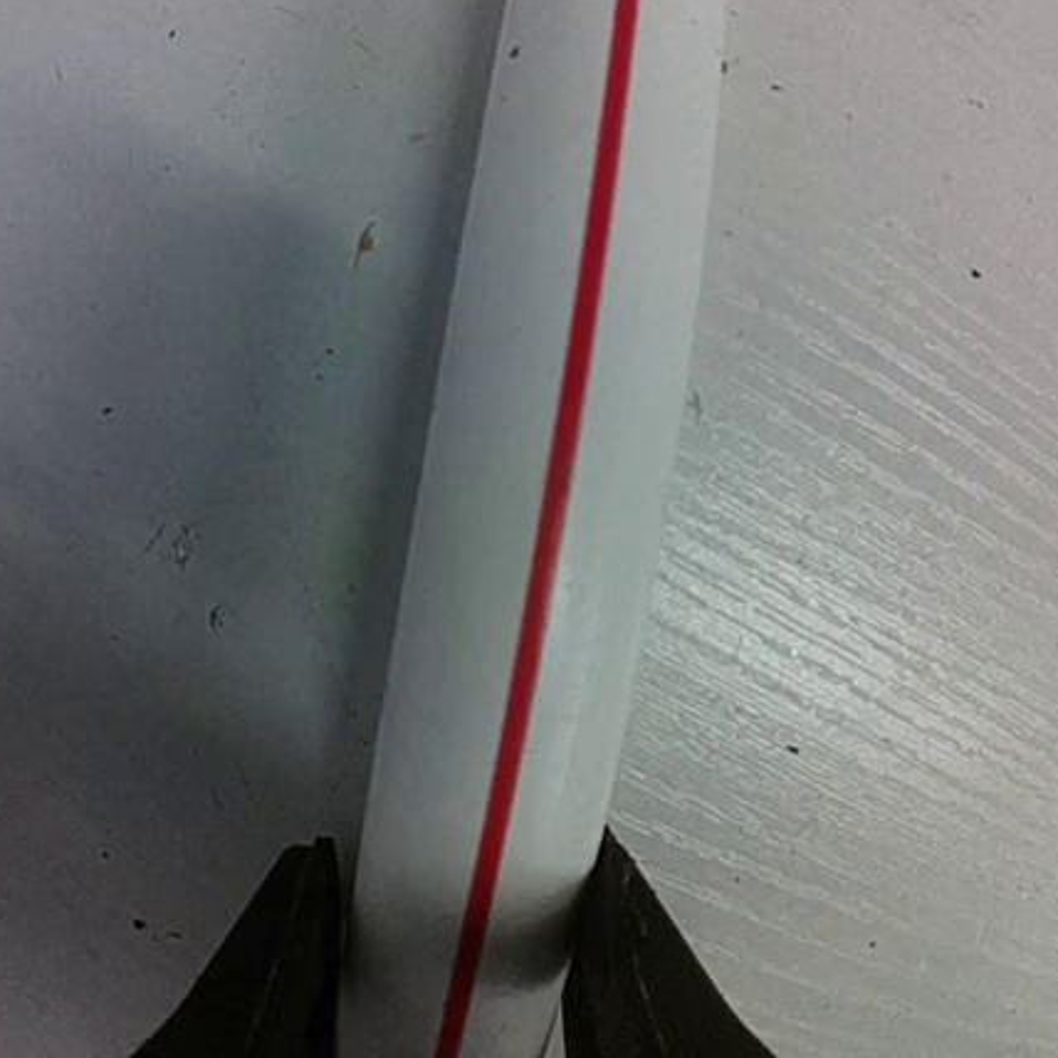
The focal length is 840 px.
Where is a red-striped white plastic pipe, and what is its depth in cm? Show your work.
Pixel: (567, 352)
Opposite edges: (429, 445), (663, 486)
Span in the image = √((663 − 429)² + (486 − 445)²) = 238 px
Actual span ≈ 2.6 cm
Depth = focal length × actual span ÷ span in the image = 840 × 2.6 ÷ 238 = 9.2 cm
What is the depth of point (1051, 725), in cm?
9.2
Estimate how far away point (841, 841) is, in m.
0.09
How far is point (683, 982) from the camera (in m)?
0.06
